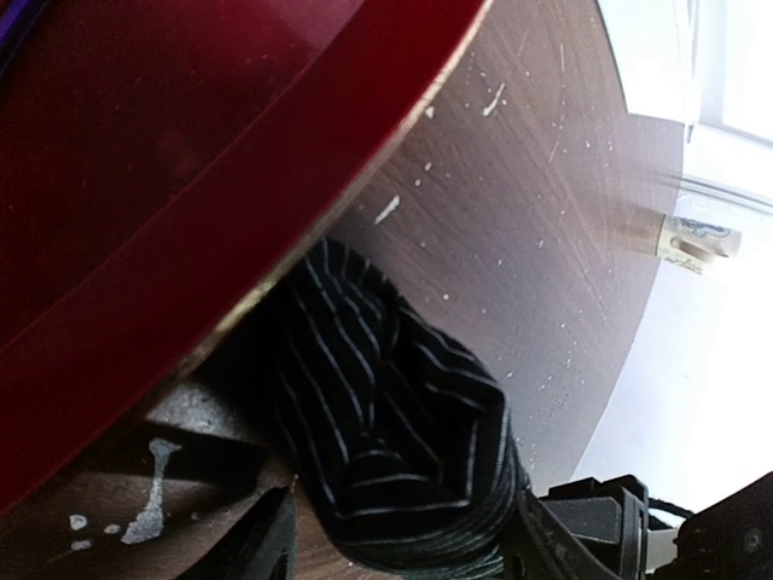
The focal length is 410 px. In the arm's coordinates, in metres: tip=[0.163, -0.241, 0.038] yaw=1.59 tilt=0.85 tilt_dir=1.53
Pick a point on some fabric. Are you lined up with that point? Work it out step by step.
Fabric: pixel (388, 416)
Going straight down, the gripper lands at: (322, 449)
Error right in the image: about 0.002 m
Error up in the image: about 0.030 m
Image right, in the arm's axes = (cos(yaw), sin(yaw)) = (cos(1.59), sin(1.59)) = (-0.019, 1.000)
Image up, in the arm's axes = (-sin(yaw), cos(yaw)) = (-1.000, -0.019)
Move = error right * image right + error up * image up = 0.002 * (-0.019, 1.000) + 0.030 * (-1.000, -0.019) = (-0.030, 0.001) m
New position = tip + move = (0.163, -0.241) + (-0.030, 0.001) = (0.133, -0.240) m
Distance to move = sqrt((-0.030)^2 + 0.001^2) = 0.030 m
Lined up (within 0.02 m)? 0.030 >= 0.02, so no
